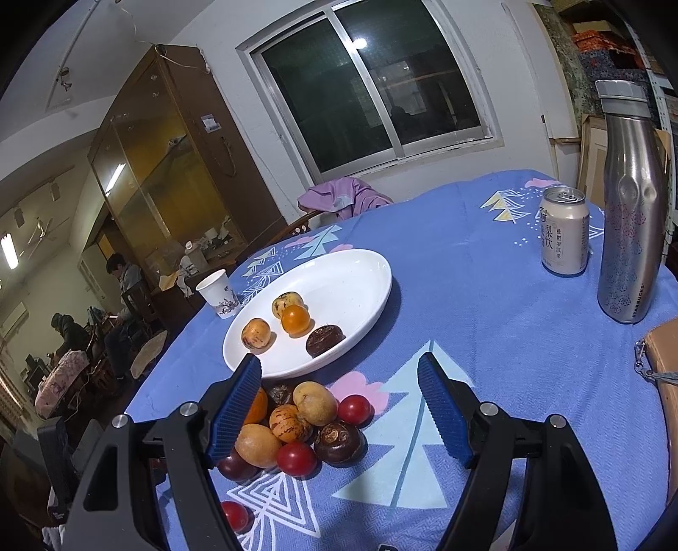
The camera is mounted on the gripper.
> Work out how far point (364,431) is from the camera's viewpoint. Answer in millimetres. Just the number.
197
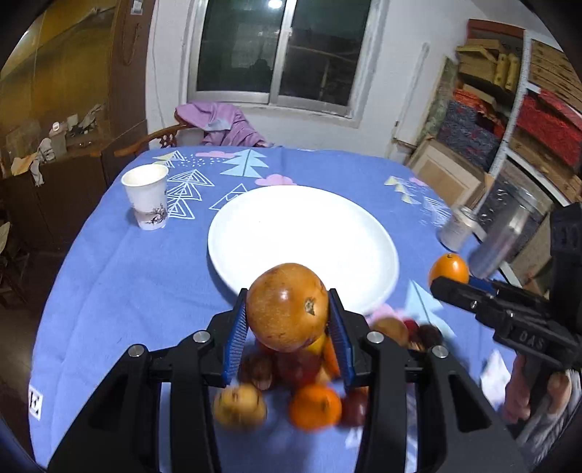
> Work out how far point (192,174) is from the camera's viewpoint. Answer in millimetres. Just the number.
429
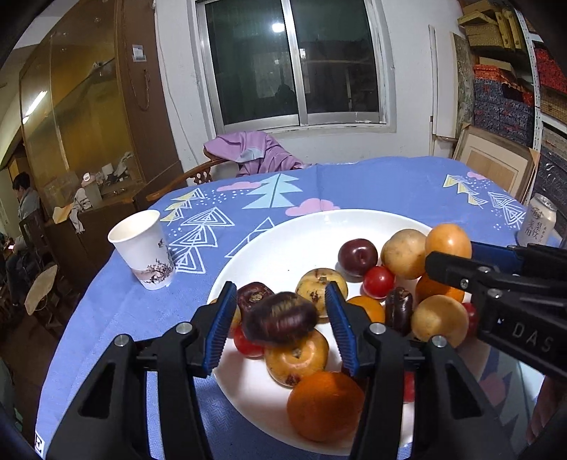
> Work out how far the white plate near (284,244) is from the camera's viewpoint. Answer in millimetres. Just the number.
250
